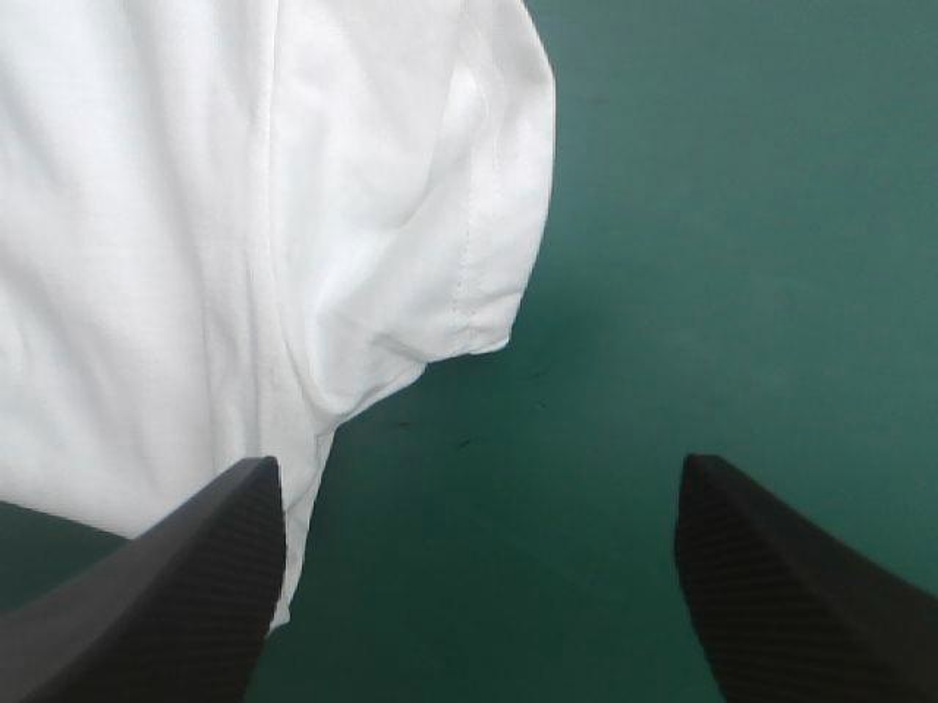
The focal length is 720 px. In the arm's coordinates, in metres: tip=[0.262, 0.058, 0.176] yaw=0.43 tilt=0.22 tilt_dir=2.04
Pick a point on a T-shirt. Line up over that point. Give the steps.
T-shirt: pixel (178, 220)
Going straight down, the gripper lands at: (473, 377)
Offset right in the picture: about -0.083 m
Offset up in the picture: about 0.046 m
Picture right, in the arm's axes = (cos(yaw), sin(yaw)) = (cos(0.43), sin(0.43)) = (0.909, 0.417)
Picture up, in the arm's axes = (-sin(yaw), cos(yaw)) = (-0.417, 0.909)
Move = offset right * picture right + offset up * picture up = -0.083 * (0.909, 0.417) + 0.046 * (-0.417, 0.909) = (-0.095, 0.007) m
Target = tip + move = (0.262, 0.058) + (-0.095, 0.007) = (0.167, 0.065) m
Length of the move = sqrt((-0.095)^2 + 0.007^2) = 0.095 m
Lined up to begin with (within 0.02 m)? 0.095 >= 0.02, so no
